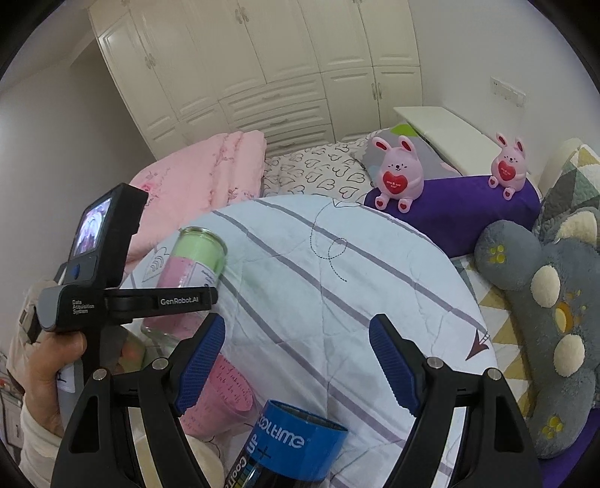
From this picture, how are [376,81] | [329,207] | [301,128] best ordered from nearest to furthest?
[329,207] → [376,81] → [301,128]

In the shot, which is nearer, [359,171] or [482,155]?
[482,155]

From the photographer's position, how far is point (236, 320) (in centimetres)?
24.3

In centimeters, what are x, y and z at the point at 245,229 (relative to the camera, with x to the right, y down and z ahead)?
(-7.4, -4.2, 33.3)

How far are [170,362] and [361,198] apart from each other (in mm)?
991

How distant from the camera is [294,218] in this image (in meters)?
0.318

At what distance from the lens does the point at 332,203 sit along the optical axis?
1.055 feet

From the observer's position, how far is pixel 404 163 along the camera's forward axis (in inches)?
16.33

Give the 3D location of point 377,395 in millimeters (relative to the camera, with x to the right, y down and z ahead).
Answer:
(68, 115, 160)

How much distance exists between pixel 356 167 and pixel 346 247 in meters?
0.988

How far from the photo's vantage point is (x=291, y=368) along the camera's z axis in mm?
196

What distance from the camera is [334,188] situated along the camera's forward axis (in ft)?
3.443

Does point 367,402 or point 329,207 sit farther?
point 329,207

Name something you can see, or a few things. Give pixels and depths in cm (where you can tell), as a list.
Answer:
- white wardrobe (262, 67): 125.2 cm
- purple pillow (458, 214): 44.3 cm
- grey plush (551, 319)

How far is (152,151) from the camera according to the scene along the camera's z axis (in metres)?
1.709

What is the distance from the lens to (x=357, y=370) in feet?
0.590

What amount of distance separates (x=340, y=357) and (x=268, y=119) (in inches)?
73.16

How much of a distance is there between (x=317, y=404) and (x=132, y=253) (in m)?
0.891
